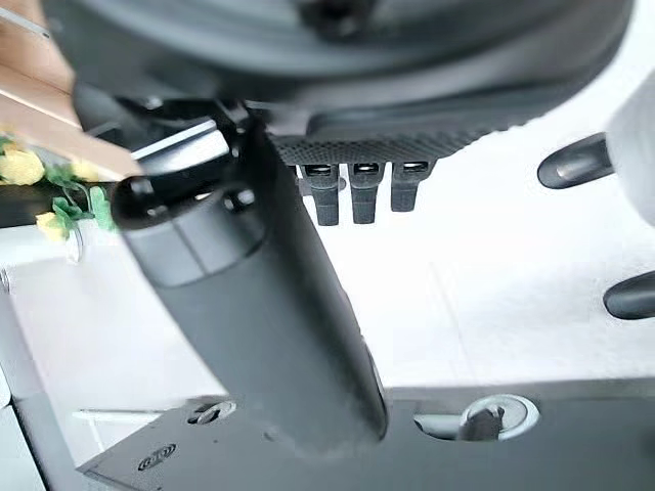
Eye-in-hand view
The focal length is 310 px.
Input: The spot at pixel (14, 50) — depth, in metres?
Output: Around 0.347 metres
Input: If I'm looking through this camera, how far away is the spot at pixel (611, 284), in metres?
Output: Around 0.497 metres
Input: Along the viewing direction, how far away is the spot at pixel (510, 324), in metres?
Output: Around 0.581 metres
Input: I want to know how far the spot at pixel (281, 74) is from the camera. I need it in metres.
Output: Around 0.046 metres
